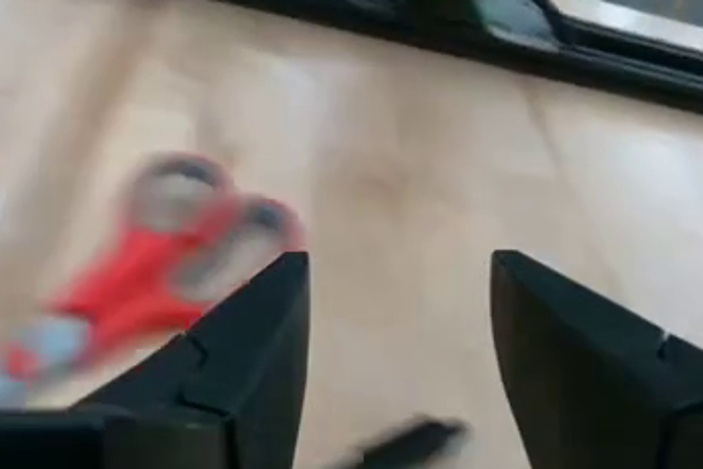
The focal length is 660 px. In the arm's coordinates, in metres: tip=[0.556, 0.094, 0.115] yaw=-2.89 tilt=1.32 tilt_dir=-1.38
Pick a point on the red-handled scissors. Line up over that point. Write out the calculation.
Red-handled scissors: at (202, 234)
Where the gripper would land: below the image
Error right in the image: about -0.039 m
Error up in the image: about 0.106 m
Image right, in the arm's axes = (cos(yaw), sin(yaw)) = (cos(-2.89), sin(-2.89)) = (-0.969, -0.249)
Image up, in the arm's axes = (-sin(yaw), cos(yaw)) = (0.249, -0.969)
Move = error right * image right + error up * image up = -0.039 * (-0.969, -0.249) + 0.106 * (0.249, -0.969) = (0.064, -0.093) m
New position = tip + move = (0.556, 0.094) + (0.064, -0.093) = (0.620, 0.001) m
Distance to move = sqrt(0.064^2 + (-0.093)^2) = 0.113 m
Lined up before moving (within 0.02 m)? 0.113 >= 0.02, so no
